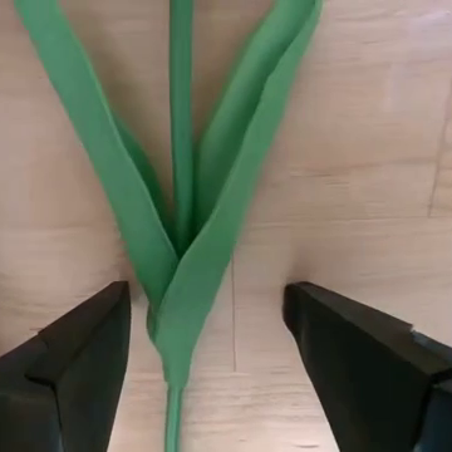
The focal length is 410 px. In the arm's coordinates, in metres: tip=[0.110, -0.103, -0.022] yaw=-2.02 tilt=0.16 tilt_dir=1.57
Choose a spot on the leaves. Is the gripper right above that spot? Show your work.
Leaves: at (182, 271)
Where the gripper would land: (210, 300)
Gap right in the picture ≈ -0.006 m
Gap up in the picture ≈ 0.016 m
Picture right, in the arm's axes = (cos(yaw), sin(yaw)) = (cos(-2.02), sin(-2.02)) = (-0.434, -0.901)
Picture up, in the arm's axes = (-sin(yaw), cos(yaw)) = (0.901, -0.434)
Move = gap right · picture right + gap up · picture up = -0.006 · (-0.434, -0.901) + 0.016 · (0.901, -0.434) = (0.017, -0.002) m
Target = tip + move = (0.110, -0.103) + (0.017, -0.002) = (0.127, -0.105) m
Distance to move = √(0.017² + (-0.002)²) = 0.017 m
Lined up (within 0.02 m)? 0.017 < 0.02, so yes
